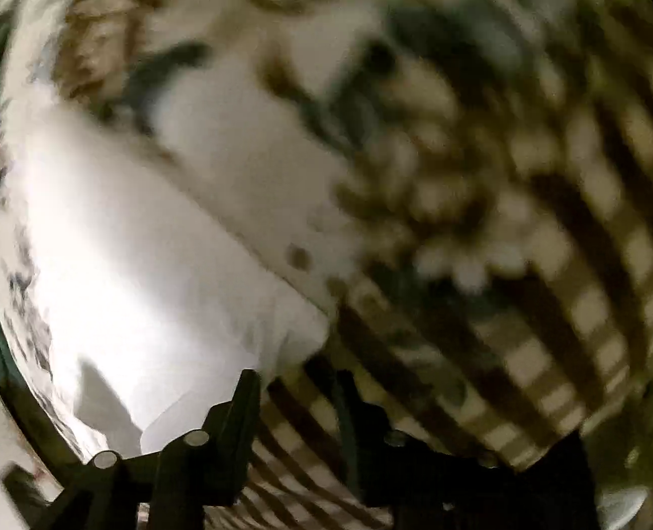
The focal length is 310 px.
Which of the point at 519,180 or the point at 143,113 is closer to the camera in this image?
the point at 519,180

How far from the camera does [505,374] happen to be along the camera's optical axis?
3.62 inches

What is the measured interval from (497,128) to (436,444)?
0.119m

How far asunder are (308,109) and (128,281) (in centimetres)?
12.3

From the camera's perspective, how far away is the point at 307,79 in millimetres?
86

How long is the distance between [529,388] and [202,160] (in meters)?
0.148

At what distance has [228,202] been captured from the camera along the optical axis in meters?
0.108

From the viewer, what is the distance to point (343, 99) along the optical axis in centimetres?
8.5

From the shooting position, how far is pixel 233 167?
103 mm

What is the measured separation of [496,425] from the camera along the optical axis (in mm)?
98

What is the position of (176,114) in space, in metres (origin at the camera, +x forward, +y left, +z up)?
(0.103, 0.058, 0.062)

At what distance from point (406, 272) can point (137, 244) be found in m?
0.121

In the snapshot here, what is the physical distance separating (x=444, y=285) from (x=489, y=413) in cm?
5.6

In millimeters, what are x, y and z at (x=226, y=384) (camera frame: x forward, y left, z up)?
(135, 47, -57)

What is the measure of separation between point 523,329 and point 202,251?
12.3cm

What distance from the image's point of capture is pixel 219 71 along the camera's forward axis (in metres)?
0.093

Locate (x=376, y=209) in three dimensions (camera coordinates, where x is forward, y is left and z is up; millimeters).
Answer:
(93, -15, 17)

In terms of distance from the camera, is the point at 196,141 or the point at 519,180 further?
the point at 196,141

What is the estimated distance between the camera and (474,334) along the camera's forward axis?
0.093 metres

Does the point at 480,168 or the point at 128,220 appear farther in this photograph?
the point at 128,220

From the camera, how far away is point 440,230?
88 mm
